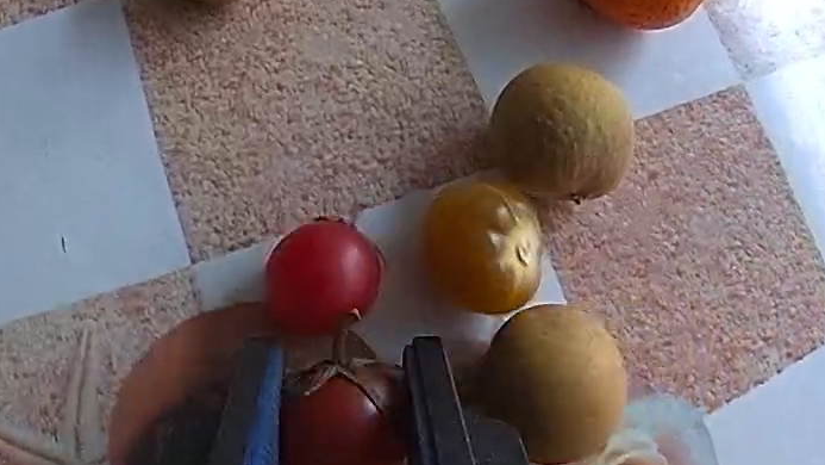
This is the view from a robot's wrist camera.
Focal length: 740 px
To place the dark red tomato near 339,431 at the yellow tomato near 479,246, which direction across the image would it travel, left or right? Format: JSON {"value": "right"}
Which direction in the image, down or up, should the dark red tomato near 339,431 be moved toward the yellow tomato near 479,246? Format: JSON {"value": "up"}
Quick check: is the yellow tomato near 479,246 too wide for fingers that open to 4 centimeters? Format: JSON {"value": false}
